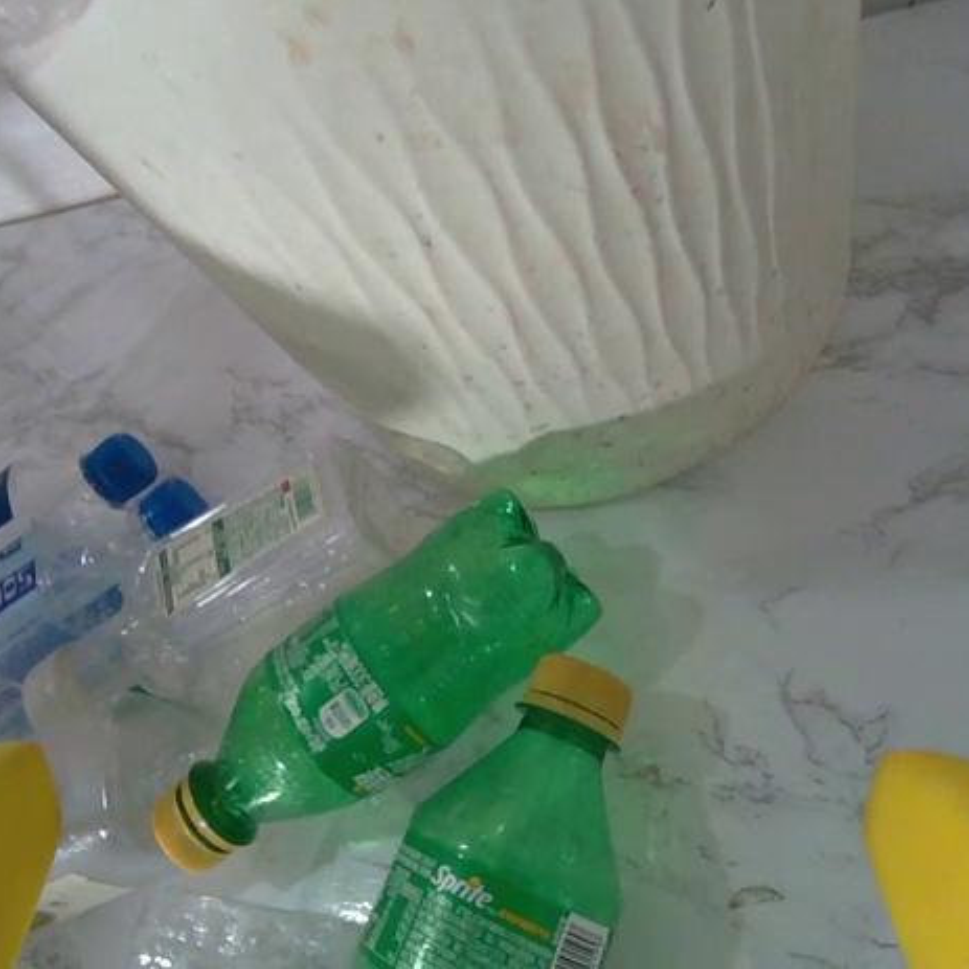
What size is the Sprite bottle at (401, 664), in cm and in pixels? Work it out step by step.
True size ≈ 15.9 cm
Endpoints: (163, 850), (553, 547)
Size in the image = sqrt((553 - 163)^2 + (850 - 547)^2) = 494 px
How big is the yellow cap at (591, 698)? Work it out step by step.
True size ≈ 2.9 cm
Endpoints: (535, 674), (629, 715)
Size in the image = sqrt((629 - 535)^2 + (715 - 674)^2) = 103 px
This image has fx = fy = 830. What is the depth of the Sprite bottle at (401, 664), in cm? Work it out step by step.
Distance = focal length * true size / size in the image = 830 * 15.9 / 494 = 26.7 cm
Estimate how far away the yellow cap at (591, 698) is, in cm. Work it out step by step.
Distance = focal length * true size / size in the image = 830 * 2.9 / 103 = 23.4 cm
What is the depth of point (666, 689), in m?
0.27
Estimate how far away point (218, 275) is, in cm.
24.3
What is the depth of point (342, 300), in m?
0.23
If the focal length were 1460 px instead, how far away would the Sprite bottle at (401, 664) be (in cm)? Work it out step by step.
Distance = focal length * true size / size in the image = 1460 * 15.9 / 494 = 47.0 cm
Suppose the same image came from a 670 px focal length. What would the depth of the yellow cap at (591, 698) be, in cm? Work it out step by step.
Distance = focal length * true size / size in the image = 670 * 2.9 / 103 = 18.9 cm
